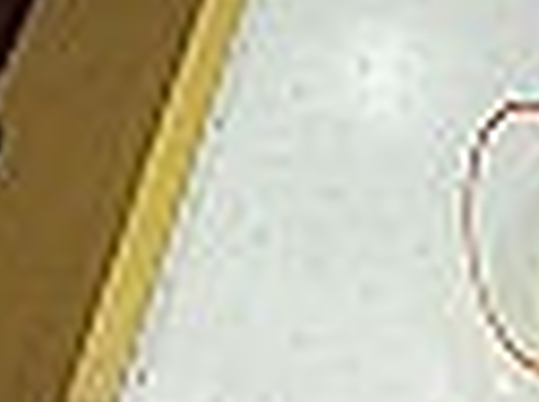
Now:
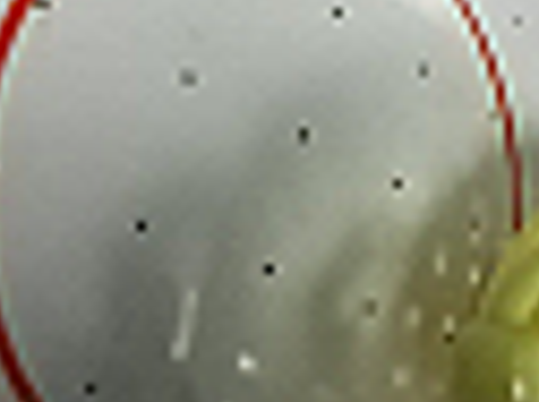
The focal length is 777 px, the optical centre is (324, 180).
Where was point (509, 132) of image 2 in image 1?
out of view
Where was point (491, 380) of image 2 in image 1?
out of view
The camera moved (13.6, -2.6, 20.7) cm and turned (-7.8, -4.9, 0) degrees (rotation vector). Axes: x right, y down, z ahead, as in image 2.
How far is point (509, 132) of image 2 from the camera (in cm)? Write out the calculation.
Same point in image 1: out of view, so can't triangulate
Depth ≈ 18.4 cm
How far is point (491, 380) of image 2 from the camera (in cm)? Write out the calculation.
Same point in image 1: out of view, so can't triangulate
Depth ≈ 10.6 cm
